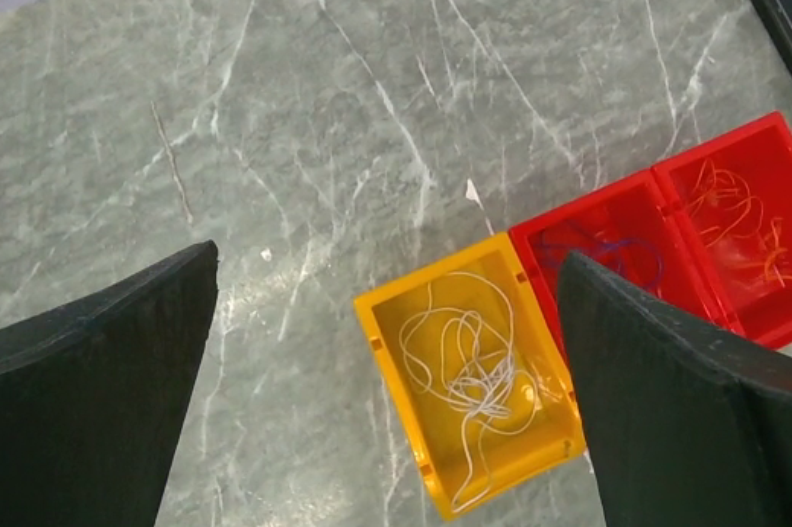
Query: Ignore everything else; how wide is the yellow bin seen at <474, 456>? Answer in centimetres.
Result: approx. 11.7cm
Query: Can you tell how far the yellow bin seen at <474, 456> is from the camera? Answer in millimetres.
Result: approx. 458mm
